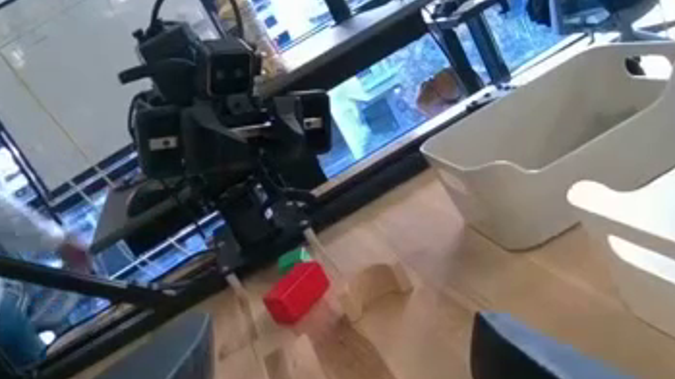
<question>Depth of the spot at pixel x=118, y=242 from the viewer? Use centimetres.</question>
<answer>About 108.8 cm</answer>
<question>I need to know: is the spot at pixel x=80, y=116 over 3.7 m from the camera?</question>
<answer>No</answer>
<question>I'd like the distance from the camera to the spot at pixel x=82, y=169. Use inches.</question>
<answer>About 116.8 in</answer>
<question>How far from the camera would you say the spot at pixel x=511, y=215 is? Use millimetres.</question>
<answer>About 488 mm</answer>
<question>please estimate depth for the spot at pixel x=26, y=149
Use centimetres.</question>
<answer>About 290.1 cm</answer>
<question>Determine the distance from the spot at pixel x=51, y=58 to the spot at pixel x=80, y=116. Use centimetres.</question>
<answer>About 28.9 cm</answer>
